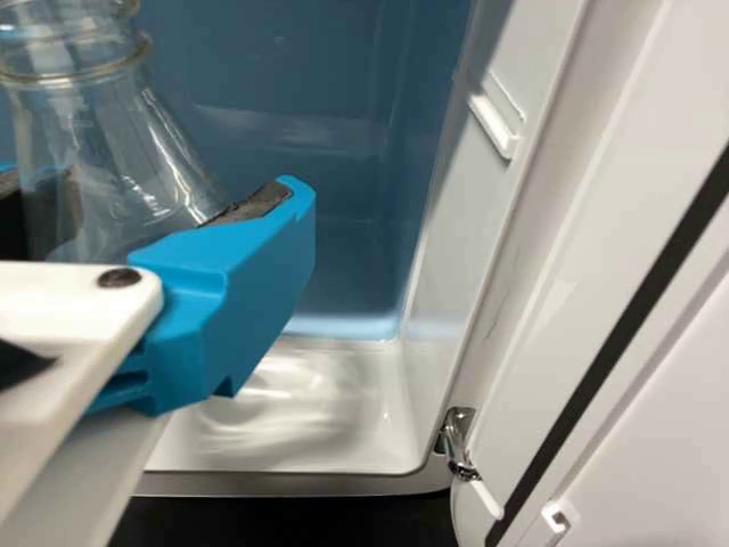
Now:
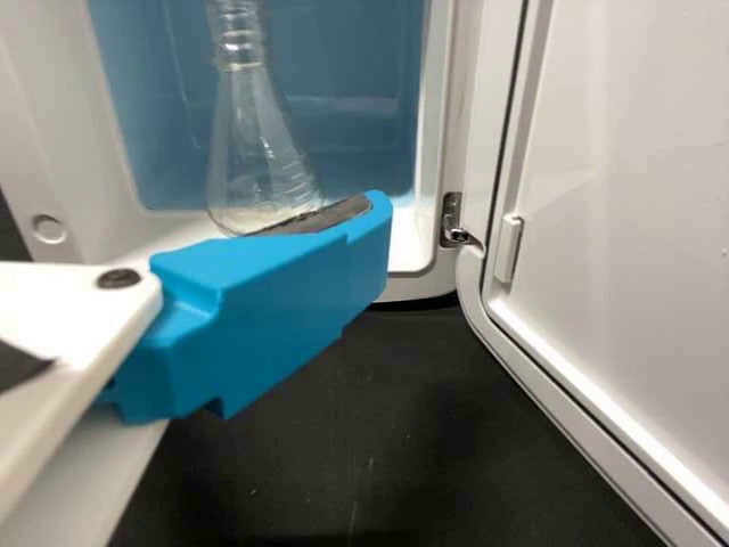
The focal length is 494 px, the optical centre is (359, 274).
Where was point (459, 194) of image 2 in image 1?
[471, 410]
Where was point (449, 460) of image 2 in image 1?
out of view
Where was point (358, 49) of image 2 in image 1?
[338, 110]
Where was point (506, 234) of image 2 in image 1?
[541, 530]
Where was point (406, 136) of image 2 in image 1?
[387, 216]
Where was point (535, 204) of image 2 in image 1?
[593, 522]
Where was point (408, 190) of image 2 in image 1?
[389, 310]
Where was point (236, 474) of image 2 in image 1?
out of view
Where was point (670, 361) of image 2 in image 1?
out of view
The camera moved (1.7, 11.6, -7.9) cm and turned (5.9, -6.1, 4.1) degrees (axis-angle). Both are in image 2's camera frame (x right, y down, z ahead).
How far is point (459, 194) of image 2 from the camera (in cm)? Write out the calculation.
Same point in image 1: (471, 410)
Lens distortion: small
With the camera's turn undone = (471, 410) rotated by (-5.9, 6.1, -4.1) degrees = (545, 461)
Disparity in y = 461 - 194 = 267 px
Pixels from centre = 461 - 274 = 187 px
Depth = (focal length * move down - pixels from centre * move ahead) / disparity = (494 * 11.6 - 187 * (-7.9)) / 267 = (5730.4 - (-1477.3)) / 267 = 7207.7 / 267 = 27.0 cm
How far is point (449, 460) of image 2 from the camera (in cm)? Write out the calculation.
Same point in image 1: out of view, so can't triangulate
Estimated depth ~ 22.4 cm
